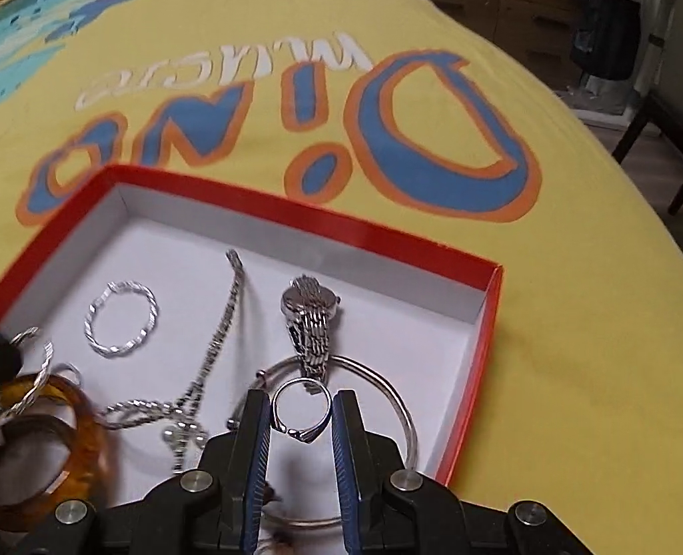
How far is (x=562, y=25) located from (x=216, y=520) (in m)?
1.742

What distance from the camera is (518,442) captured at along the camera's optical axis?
13.7cm

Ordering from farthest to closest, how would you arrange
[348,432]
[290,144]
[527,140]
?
[527,140], [290,144], [348,432]

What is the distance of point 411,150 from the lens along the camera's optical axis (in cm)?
23.7

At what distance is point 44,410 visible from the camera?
139 mm

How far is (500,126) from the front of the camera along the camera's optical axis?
267mm

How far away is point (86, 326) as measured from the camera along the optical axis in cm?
17.0

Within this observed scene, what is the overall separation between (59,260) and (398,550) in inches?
7.91

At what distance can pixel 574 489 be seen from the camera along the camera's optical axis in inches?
4.89

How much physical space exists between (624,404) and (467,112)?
8.65 inches

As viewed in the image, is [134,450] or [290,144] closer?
[134,450]

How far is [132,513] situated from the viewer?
64 millimetres

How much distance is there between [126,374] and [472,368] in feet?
0.455

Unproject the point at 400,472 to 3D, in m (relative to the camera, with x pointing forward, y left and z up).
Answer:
(0.080, -0.013, -0.041)

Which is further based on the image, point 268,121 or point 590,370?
point 268,121

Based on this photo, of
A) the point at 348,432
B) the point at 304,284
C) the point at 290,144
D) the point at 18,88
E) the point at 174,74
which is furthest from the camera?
the point at 18,88

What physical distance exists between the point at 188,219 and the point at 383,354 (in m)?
0.117

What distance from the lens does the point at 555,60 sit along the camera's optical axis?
1305 mm

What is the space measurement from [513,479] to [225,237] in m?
0.166

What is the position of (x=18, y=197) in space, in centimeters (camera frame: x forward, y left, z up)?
(22.7, 23.2, 6.2)

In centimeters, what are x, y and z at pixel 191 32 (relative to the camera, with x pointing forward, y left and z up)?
(42.2, 17.7, 30.8)

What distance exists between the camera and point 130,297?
18.0 centimetres

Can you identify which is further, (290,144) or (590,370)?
(290,144)
